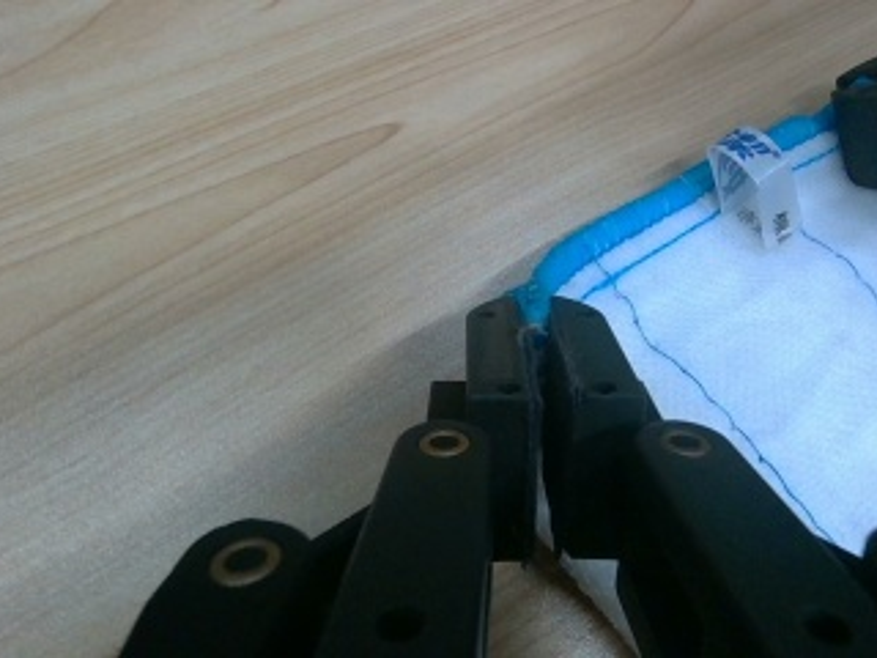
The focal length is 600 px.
From this photo, how wide is the small label (cm)?
Answer:
Roughly 1.4 centimeters
The small label is how far from the camera (cm)?
Answer:
Roughly 10.2 centimeters
Tell me the distance from the viewpoint to the cloth. (in cm)
Answer:
Roughly 10.2 centimeters
Check the length of the small label. (in cm)
Answer:
Roughly 2.2 centimeters
